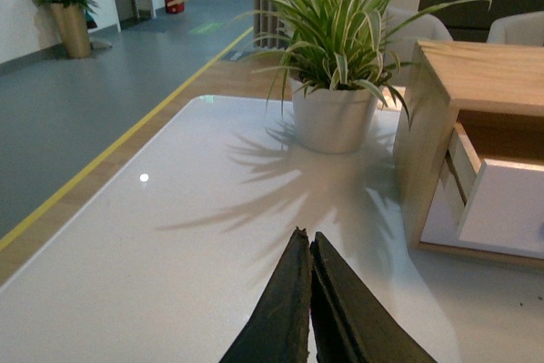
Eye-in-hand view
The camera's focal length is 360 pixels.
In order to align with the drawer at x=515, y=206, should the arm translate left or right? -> right
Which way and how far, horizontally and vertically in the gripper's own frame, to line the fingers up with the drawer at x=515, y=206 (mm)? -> 183 millimeters right, 102 millimeters down
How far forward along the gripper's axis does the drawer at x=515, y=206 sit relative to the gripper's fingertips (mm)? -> 154 millimeters
